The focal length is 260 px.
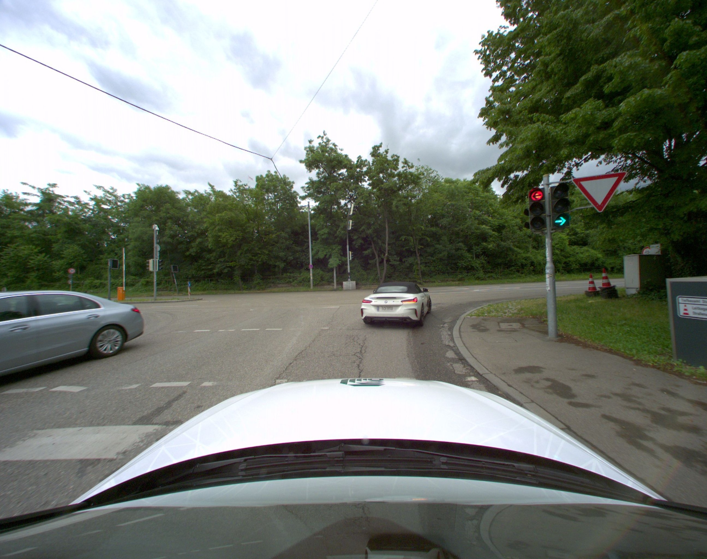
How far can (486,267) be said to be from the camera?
32.5 metres

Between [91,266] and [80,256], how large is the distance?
2.60m

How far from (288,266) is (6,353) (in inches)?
1234

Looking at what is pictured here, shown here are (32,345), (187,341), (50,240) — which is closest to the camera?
(32,345)

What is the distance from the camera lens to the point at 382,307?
7.48 m

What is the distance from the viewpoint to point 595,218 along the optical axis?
8.19m

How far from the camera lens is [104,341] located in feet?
17.6

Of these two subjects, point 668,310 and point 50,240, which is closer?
point 668,310

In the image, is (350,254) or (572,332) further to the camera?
(350,254)

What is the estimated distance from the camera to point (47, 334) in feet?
14.6

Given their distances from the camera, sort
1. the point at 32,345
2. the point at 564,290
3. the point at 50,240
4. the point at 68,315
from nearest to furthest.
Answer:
the point at 32,345 < the point at 68,315 < the point at 564,290 < the point at 50,240

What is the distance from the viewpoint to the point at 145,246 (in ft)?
97.6

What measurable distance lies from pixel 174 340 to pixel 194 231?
27600 millimetres

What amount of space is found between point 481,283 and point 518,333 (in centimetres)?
2568

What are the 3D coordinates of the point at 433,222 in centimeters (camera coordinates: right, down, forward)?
(1076, -793, 3803)

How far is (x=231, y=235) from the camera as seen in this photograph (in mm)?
27182

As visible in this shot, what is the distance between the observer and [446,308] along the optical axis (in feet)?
38.2

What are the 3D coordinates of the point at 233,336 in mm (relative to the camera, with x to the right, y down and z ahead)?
(-3382, 1564, 7182)

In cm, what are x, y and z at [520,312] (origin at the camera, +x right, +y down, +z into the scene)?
(548, 114, 892)

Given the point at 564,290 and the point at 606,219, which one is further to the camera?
the point at 564,290

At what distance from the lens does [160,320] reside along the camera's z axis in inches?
262

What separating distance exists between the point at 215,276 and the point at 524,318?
32990 mm

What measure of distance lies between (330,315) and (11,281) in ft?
147
